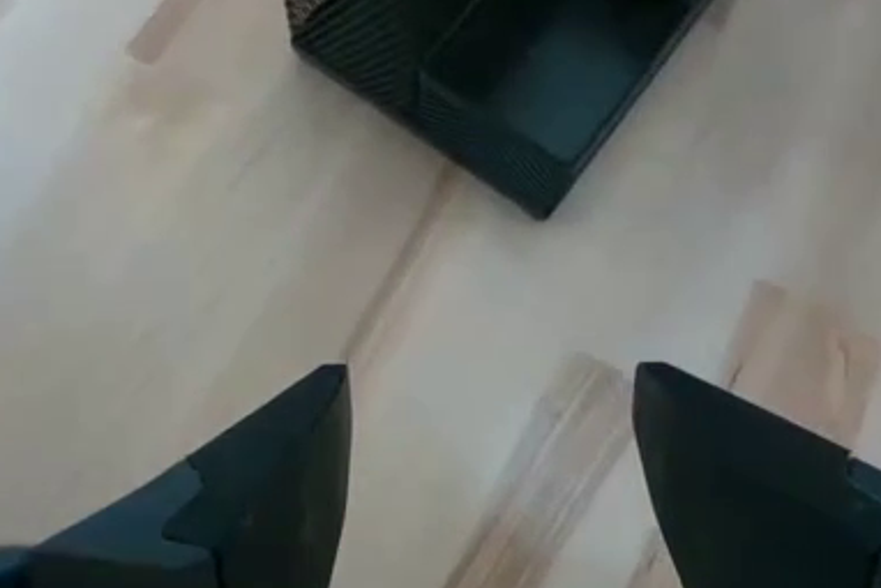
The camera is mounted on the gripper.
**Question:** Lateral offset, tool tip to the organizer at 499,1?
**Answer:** My estimate is 0.014 m right.

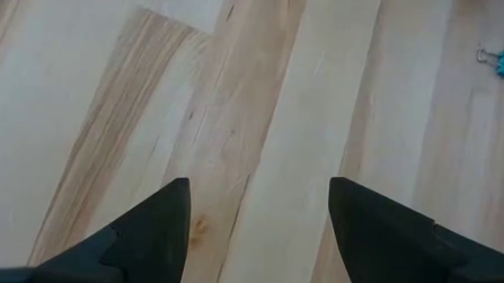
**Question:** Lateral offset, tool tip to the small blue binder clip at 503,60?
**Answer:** My estimate is 0.163 m right.

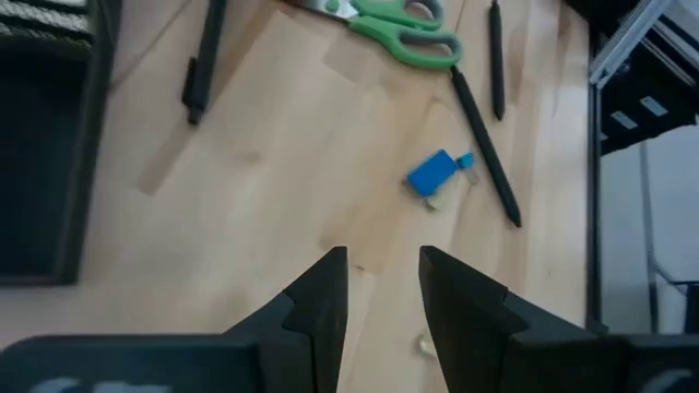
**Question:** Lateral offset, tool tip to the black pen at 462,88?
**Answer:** My estimate is 0.082 m right.

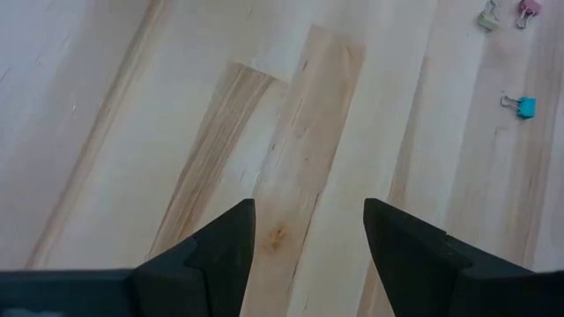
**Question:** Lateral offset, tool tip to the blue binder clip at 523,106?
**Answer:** My estimate is 0.176 m right.

